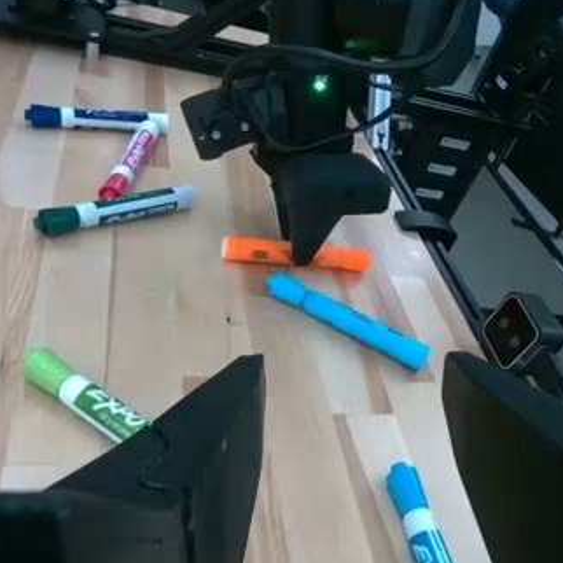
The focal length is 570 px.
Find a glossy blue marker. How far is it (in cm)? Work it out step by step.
Location: (399, 347)
Edges: (268, 281), (425, 359)
Span in the image = sqrt((425 - 268)**2 + (359 - 281)**2) = 175 px
True span ~ 12.2 cm
Distance = focal length * true span / span in the image = 570 * 12.2 / 175 = 39.7 cm
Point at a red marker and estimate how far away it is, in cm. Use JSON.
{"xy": [147, 135], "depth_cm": 49.5}
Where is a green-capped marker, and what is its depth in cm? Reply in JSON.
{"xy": [49, 373], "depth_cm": 29.4}
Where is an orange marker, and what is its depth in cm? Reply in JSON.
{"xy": [243, 250], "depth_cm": 42.3}
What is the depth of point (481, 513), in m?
0.091
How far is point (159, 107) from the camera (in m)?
0.570
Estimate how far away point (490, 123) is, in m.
0.780
